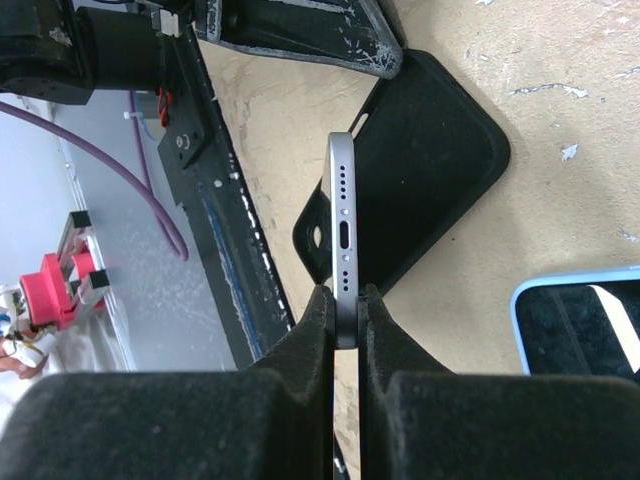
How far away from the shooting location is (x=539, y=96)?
0.16 meters

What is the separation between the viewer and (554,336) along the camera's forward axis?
16.2cm

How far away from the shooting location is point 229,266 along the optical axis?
391 millimetres

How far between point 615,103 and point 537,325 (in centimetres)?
8.7

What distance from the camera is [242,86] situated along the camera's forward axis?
1.075 ft

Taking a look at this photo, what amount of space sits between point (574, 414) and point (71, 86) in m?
0.39

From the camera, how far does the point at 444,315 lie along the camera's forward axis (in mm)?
219

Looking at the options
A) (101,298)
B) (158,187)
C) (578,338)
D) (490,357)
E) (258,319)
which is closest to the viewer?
(578,338)

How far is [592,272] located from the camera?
0.485ft

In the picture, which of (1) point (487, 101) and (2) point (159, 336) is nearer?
(1) point (487, 101)

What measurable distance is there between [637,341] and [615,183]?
0.182ft

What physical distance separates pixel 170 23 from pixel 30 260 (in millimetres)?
2533

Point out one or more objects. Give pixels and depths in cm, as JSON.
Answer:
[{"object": "silver-edged phone", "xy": [343, 220], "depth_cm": 13.4}, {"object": "black phone-shaped slab", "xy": [422, 169], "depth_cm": 20.7}, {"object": "light blue phone case", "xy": [620, 271], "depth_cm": 14.0}]

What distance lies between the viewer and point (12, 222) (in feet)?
7.60

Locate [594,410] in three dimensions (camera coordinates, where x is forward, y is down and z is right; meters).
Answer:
(0.031, 0.013, 0.021)

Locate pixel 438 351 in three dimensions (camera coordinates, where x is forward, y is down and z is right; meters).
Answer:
(0.227, 0.060, 0.063)

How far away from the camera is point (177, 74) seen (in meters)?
0.38

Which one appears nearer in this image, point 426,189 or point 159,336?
point 426,189
